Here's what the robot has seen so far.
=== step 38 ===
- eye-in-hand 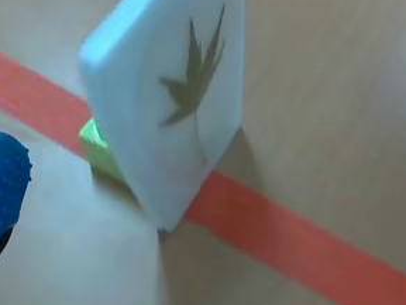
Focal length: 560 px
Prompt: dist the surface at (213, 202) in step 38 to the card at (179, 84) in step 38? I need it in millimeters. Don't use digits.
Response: Sixty millimetres.

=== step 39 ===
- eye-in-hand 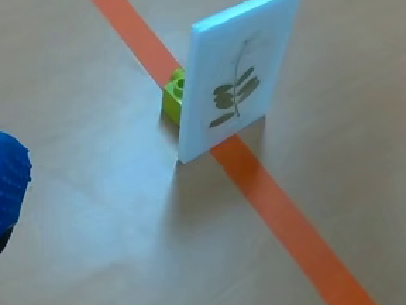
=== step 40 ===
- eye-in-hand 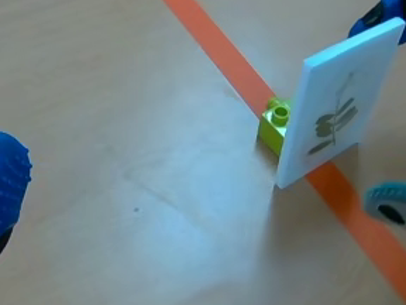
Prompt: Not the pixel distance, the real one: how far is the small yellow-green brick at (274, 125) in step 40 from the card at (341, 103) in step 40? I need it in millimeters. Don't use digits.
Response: Forty-six millimetres.

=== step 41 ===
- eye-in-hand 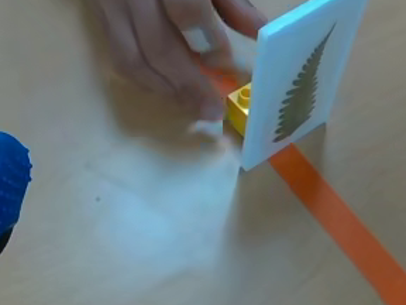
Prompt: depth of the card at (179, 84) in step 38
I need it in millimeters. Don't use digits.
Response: One hundred twenty-eight millimetres.

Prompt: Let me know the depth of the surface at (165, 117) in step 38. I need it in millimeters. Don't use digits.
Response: One hundred thirty millimetres.

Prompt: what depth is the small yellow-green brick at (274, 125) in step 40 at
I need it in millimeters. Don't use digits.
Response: Three hundred two millimetres.

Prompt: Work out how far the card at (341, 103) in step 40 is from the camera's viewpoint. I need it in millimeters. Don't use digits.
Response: Two hundred sixty-seven millimetres.

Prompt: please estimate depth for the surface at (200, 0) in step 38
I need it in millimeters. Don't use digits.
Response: One hundred eighteen millimetres.

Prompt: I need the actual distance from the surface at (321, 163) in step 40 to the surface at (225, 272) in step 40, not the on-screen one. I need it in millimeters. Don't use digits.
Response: Eighty-three millimetres.

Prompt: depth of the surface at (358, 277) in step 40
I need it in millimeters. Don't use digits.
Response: Two hundred seventy-seven millimetres.

